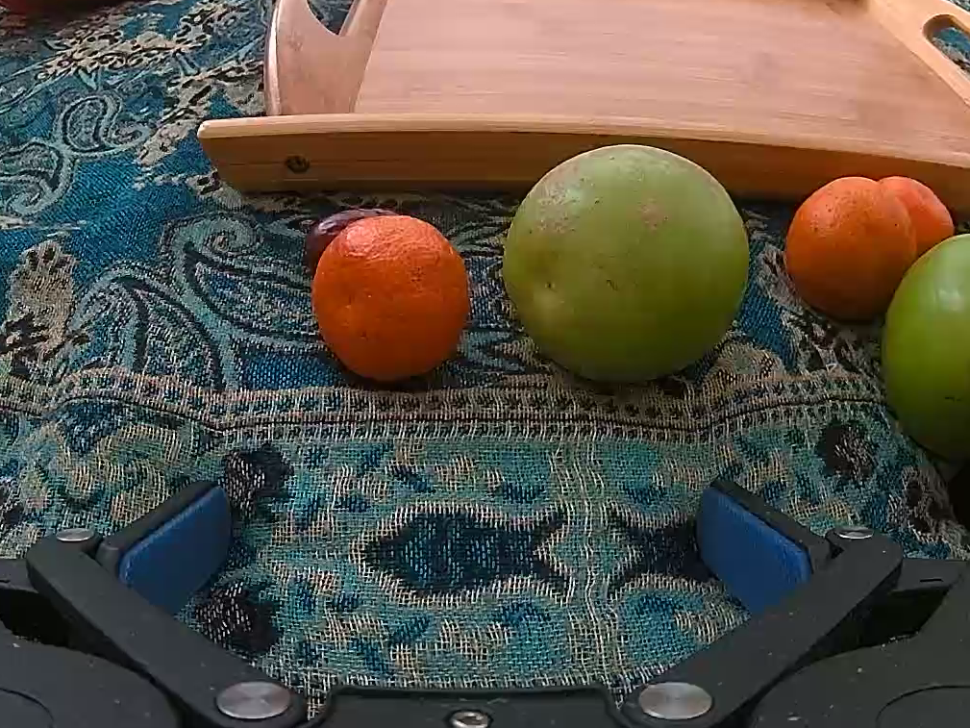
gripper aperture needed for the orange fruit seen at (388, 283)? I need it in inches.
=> 1.4in
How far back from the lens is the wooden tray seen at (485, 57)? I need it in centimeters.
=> 28.8cm
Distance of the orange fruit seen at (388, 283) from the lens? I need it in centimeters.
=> 15.8cm
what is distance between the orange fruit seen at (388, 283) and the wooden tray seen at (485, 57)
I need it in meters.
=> 0.167m
